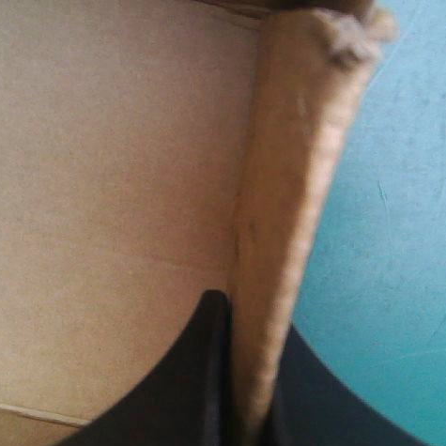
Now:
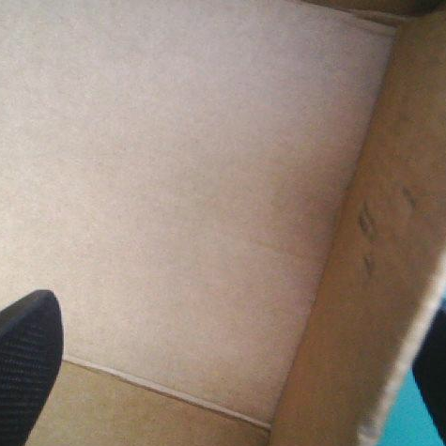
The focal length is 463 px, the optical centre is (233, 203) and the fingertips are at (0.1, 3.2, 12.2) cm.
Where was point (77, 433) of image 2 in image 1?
out of view
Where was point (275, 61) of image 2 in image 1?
[147, 62]
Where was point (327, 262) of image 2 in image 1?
[229, 271]
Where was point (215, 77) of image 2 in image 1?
[82, 81]
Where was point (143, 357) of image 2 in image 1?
[43, 389]
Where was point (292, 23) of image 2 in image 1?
[160, 18]
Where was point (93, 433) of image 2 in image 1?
out of view
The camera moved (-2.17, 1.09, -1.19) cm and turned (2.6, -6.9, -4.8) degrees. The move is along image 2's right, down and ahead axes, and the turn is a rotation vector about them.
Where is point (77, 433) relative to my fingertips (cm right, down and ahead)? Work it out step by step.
Same point in image 1: out of view, so can't triangulate
Estimated depth: about 19.6 cm
Right of the camera: about -6.5 cm
Down from the camera: about 9.6 cm
From the fingertips = (right, down, depth) - fingertips = (-6.5, 9.6, 19.6) - (0.1, 3.2, 12.2) = (-6.6, 6.4, 7.4) cm
Between the fingers? no
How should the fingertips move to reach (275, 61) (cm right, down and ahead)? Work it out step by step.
Same point in image 1: (147, 62)
Lens distortion: small
Corrected for the turn = (147, 62) rotated by (-2.6, 6.9, 4.8) degrees = (215, 82)
Parallax in x = 215 - 275 = -60 px
Pixels from centre = 215 - 233 = -18 px
Depth = (focal length * move right - pixels from centre * move ahead) / parallax = (463 * (-2.17) - (-18) * (-1.19)) / (-60) = (-1004.71 - 21.42) / (-60) = -1026.13 / (-60) = 17.1 cm
Right of the camera = (x - centre x) * depth / focal length = (275 - 233) * 17.1 / 463 = 1.6 cm
Down from the camera = (y - centre y) * depth / focal length = (61 - 203) * 17.1 / 463 = -5.2 cm
From the fingertips = (right, down, depth) - fingertips = (1.6, -5.2, 17.1) - (0.1, 3.2, 12.2) = (1.5, -8.4, 4.9) cm
Between the fingers? no
